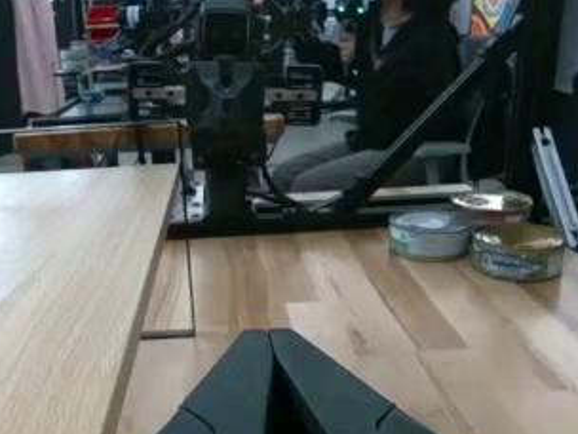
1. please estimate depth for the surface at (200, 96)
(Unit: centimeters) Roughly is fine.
The depth is 55 cm.
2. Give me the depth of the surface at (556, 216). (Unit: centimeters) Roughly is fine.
I'd estimate 73 cm.
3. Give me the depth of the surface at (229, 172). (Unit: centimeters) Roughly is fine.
Somewhere near 75 cm.
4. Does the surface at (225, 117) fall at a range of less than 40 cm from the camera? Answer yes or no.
no
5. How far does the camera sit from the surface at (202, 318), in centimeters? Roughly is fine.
Maybe 54 cm.
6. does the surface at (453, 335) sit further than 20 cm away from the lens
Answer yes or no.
yes
